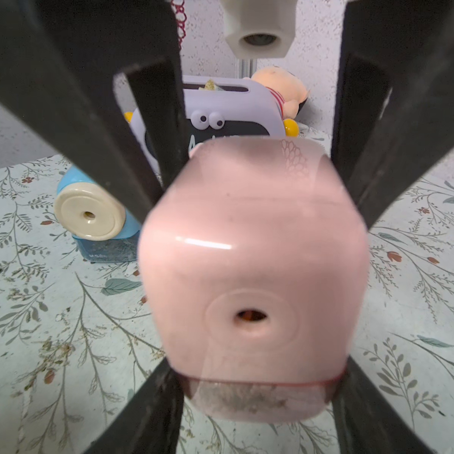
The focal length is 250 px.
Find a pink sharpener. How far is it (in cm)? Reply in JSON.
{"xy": [254, 254], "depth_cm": 5.1}
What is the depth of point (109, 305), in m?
0.210
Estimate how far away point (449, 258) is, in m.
0.279
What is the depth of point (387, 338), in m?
0.206
